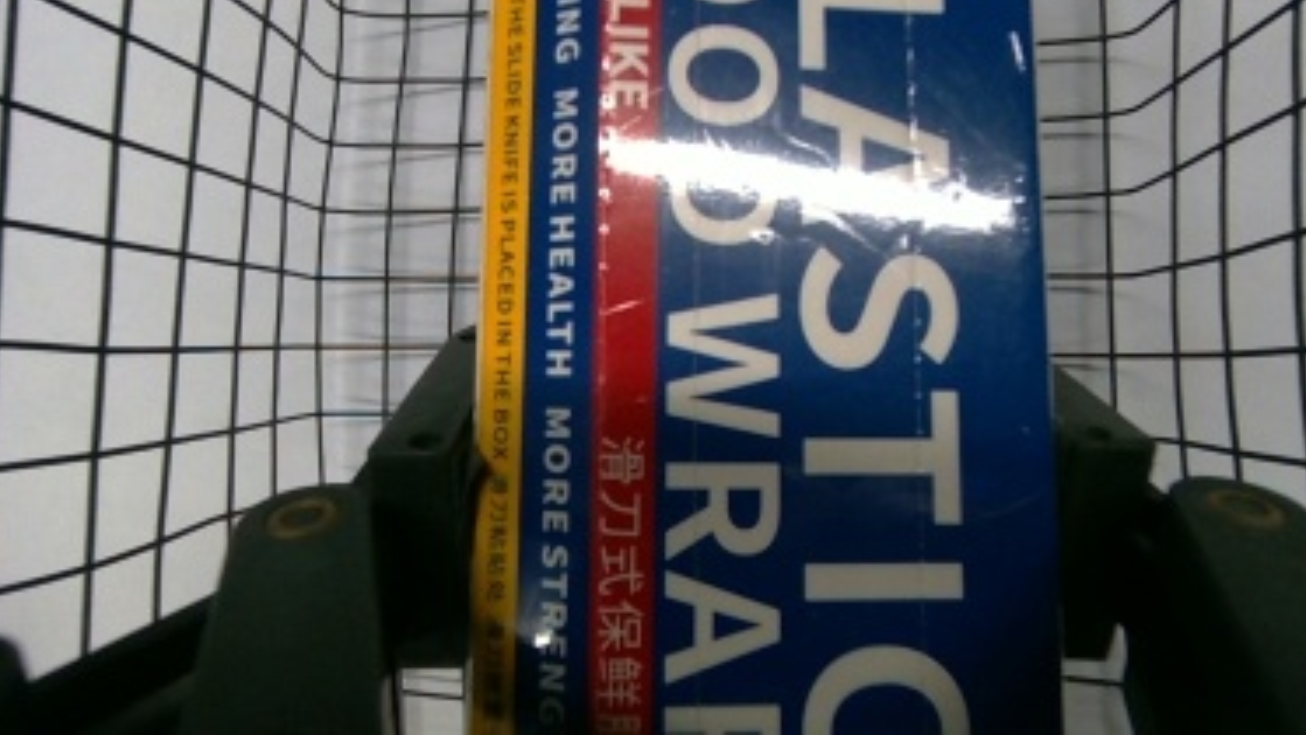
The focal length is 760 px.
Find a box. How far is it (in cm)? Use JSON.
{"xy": [768, 565], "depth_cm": 5.8}
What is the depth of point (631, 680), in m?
0.058
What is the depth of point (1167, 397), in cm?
12.3
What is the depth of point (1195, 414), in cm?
12.2
